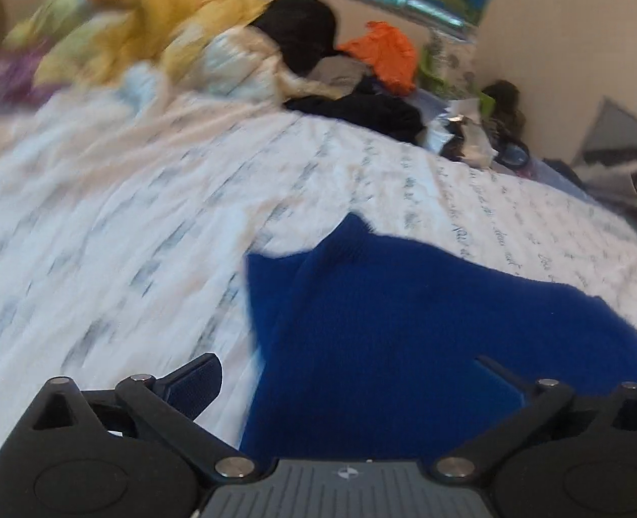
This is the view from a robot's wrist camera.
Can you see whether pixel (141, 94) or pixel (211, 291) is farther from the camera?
Pixel (141, 94)
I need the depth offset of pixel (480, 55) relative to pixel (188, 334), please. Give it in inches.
82.6 inches
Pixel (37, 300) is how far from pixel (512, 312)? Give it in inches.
15.0 inches
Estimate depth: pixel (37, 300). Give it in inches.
7.8 inches
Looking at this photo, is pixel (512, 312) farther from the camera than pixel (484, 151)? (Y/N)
N
